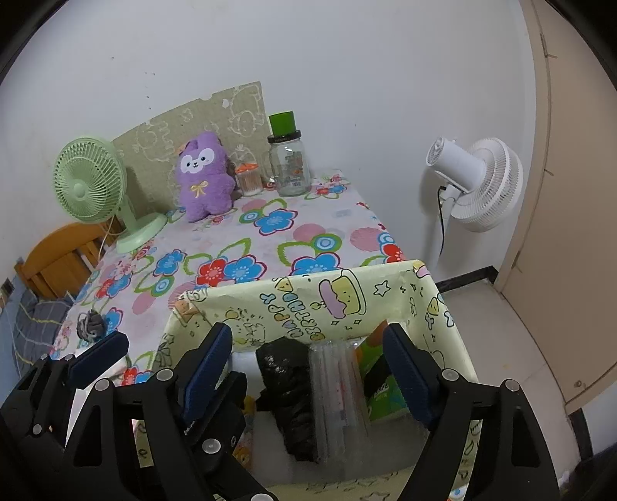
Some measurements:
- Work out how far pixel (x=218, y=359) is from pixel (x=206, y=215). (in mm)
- Roughly 497 millimeters in a straight line.
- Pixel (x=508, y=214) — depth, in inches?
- Maybe 16.3 inches.
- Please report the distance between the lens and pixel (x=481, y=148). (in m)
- Around 0.476 meters.
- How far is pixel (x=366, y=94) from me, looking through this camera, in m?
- Around 0.500 meters.
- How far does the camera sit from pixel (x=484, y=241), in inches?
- It's about 35.5 inches away.
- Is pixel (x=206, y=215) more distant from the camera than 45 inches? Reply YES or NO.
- NO
